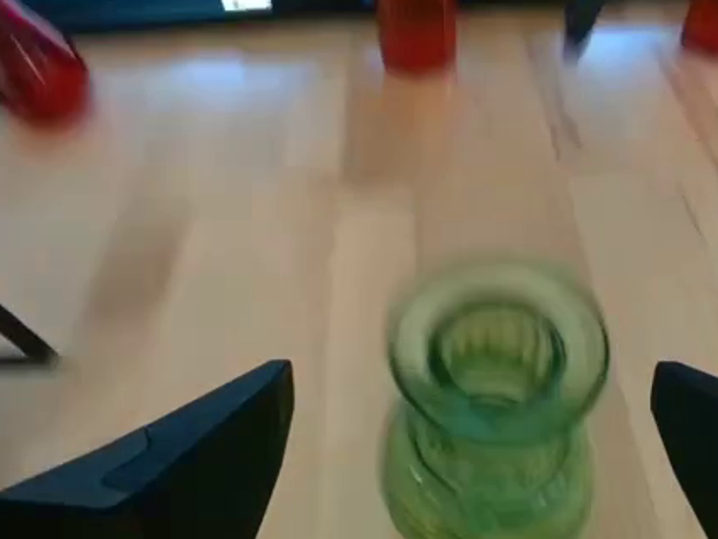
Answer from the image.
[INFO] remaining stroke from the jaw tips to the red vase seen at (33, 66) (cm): 31
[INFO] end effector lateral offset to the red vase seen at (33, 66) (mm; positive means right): -279
